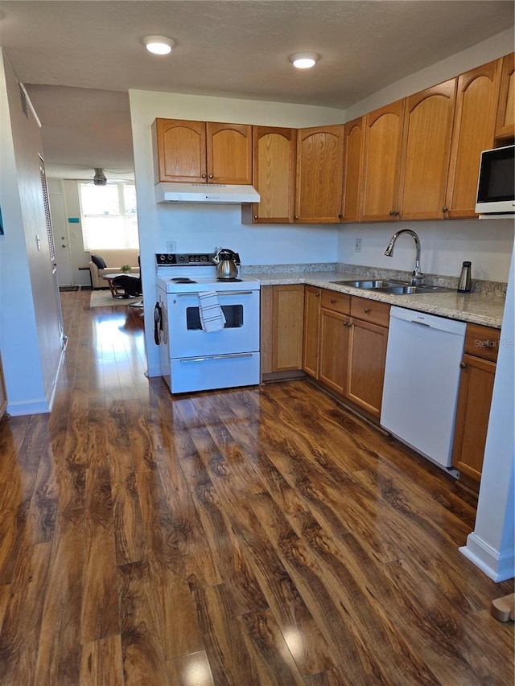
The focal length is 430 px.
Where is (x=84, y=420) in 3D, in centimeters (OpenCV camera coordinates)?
(-124, 55, 310)

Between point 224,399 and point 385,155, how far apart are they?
7.12ft

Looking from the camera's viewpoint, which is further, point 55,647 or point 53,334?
point 53,334

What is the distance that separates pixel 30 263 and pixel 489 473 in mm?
3056

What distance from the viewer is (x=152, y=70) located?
10.0ft

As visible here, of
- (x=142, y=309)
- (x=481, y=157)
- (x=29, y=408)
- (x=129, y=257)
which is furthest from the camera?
(x=129, y=257)

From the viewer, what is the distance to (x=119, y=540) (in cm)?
187

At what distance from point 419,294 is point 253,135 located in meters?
1.99

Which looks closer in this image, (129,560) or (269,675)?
(269,675)

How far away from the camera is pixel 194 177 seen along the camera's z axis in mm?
3521

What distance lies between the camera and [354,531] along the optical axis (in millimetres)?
1919

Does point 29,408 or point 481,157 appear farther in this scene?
point 29,408

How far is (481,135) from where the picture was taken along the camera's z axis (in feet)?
7.54

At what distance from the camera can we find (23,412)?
3.16 m

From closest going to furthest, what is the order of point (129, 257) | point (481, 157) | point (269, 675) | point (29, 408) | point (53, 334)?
point (269, 675), point (481, 157), point (29, 408), point (53, 334), point (129, 257)

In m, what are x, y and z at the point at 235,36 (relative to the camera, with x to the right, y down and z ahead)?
(-0.13, -1.78, 2.52)

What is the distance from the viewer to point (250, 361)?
3.68m

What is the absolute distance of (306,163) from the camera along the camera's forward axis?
370 cm

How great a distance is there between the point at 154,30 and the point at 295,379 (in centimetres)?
274

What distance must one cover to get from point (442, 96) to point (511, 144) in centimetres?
57

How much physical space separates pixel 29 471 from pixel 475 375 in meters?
2.41

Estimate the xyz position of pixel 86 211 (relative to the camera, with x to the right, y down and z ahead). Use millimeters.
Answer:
(-3924, -3028, 9930)

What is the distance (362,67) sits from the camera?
3.01 meters
